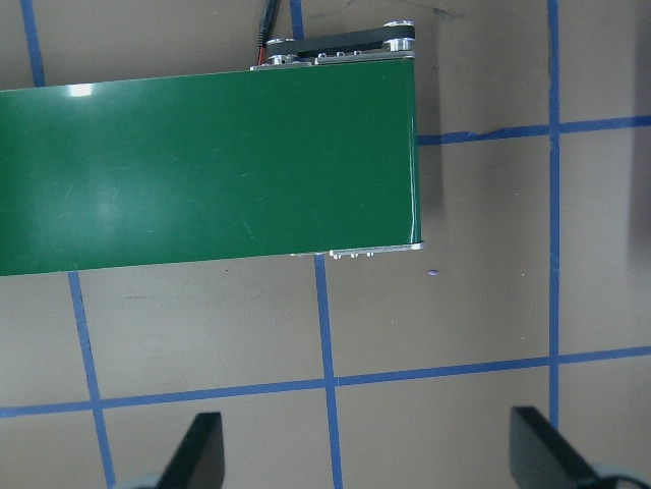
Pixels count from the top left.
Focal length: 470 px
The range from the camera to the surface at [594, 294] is 48.9 centimetres.
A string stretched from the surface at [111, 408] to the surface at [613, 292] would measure 54.0 centimetres.
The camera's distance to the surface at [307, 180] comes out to 38.7 centimetres.
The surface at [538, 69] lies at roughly 44.6 centimetres from the camera.
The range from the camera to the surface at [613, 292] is 48.9 centimetres.
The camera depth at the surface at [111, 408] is 49.3 centimetres.
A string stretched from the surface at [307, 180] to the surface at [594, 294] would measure 32.9 centimetres.
